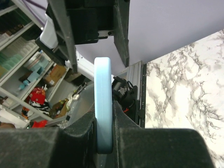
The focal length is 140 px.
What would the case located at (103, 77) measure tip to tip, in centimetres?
approximately 6.6 cm

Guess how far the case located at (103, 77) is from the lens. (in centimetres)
approximately 9.5 cm

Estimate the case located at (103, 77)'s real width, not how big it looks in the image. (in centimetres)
approximately 1.2 cm

